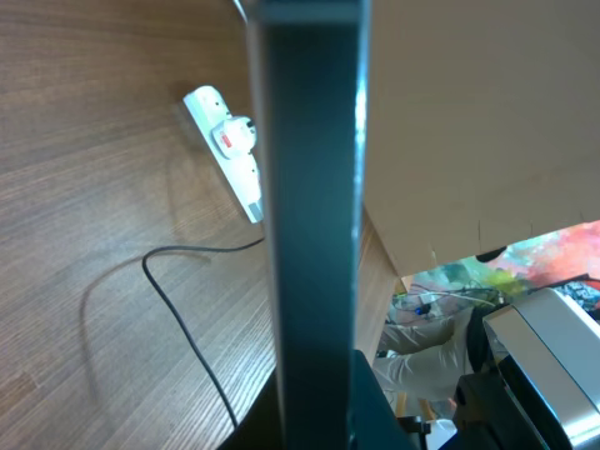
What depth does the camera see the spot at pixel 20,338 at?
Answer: 12.9 inches.
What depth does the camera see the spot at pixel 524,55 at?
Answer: 28.1 inches.
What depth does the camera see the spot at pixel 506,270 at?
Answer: 93.2 inches.
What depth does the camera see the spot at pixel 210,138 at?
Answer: 22.7 inches.
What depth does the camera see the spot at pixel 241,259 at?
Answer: 22.4 inches.
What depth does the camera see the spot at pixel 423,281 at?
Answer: 101.1 inches.
